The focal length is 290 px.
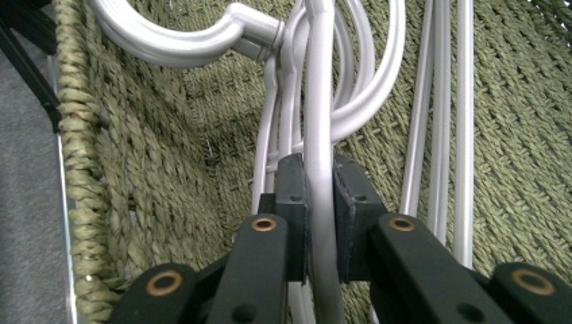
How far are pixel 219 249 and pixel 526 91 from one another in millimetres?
215

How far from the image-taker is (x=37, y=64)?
103.1 cm

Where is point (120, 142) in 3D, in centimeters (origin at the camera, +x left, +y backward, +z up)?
(5.5, -9.6, 0.6)

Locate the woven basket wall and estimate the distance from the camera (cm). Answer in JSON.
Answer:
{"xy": [136, 189], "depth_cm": 9.7}

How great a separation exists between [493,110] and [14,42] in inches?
47.49

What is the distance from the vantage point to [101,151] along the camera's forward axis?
0.273ft

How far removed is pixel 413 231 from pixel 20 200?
3.943 ft

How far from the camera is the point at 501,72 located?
0.634 feet

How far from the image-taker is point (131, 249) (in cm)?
8.5

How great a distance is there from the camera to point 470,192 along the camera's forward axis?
0.553ft

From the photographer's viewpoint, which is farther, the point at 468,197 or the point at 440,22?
the point at 440,22

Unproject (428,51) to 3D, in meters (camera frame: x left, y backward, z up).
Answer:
(-0.098, -0.201, 0.076)

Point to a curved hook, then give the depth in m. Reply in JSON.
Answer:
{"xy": [196, 41], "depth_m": 0.122}

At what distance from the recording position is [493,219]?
0.167 metres

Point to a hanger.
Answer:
(317, 101)

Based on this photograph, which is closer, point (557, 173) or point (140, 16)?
point (140, 16)

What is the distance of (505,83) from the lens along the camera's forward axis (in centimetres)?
19.0

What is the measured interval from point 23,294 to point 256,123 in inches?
40.53

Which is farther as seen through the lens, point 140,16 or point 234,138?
point 234,138

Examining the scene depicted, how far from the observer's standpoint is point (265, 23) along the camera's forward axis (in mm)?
133
